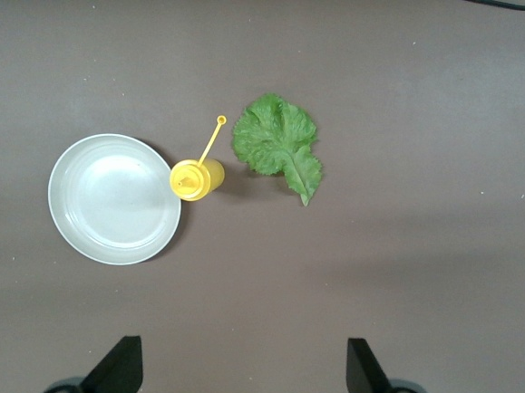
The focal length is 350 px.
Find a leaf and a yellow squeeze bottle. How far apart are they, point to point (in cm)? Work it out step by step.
Leaf: pixel (275, 131), depth ≈ 51.3 cm
Yellow squeeze bottle: pixel (194, 178), depth ≈ 39.4 cm
Difference across the image ≈ 12.4 cm
Depth difference = 51.3 - 39.4 = 11.9 cm
Total distance = √(difference across the image² + depth difference²) = √(12.4² + 11.9²) = 17.2 cm
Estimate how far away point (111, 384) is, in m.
0.12
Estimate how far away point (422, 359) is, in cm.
59.7
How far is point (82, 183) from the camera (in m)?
0.53
